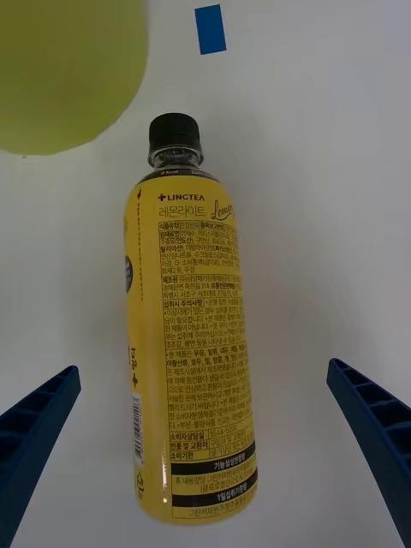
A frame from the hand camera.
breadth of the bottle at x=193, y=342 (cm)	6
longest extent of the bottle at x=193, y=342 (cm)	20
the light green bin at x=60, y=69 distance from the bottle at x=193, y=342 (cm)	16
